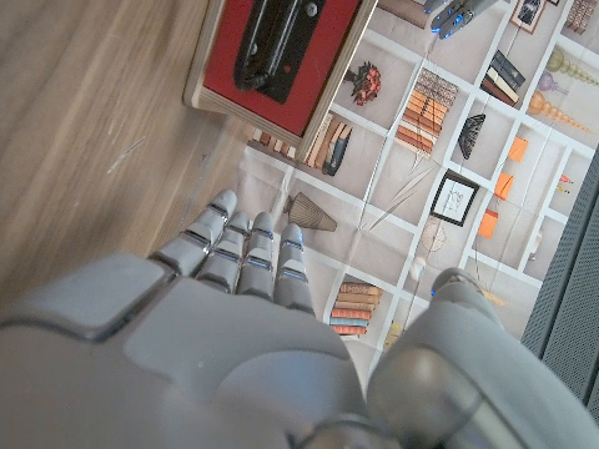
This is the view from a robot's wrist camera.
[request] How far away does pixel (141,178) sit from the point where this was shot, in cm? Just the number.
[reply] 20.8
[request] need distance pixel (446,233) to pixel (403,136)
Answer in cm. Just the number.
[reply] 25.5
[request] does the camera sit more than 20cm from pixel (36,277)
[reply] no
[request] Is pixel (393,216) less than 200cm away from where the picture was taken?
[reply] yes
[request] Say the depth of pixel (368,309). Answer in cm. Just the number.
[reply] 70.9
[request] Which one is more in the foreground, pixel (403,136) or pixel (544,322)?
[reply] pixel (403,136)
